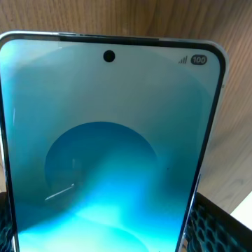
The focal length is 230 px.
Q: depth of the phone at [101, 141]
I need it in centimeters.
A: 7.8 cm
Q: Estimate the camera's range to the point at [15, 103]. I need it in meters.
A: 0.070 m
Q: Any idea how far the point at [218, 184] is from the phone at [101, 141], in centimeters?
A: 51.1 cm
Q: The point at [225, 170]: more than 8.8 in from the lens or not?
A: yes
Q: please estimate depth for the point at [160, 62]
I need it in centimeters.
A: 7.1 cm
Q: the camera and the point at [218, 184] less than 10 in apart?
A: no
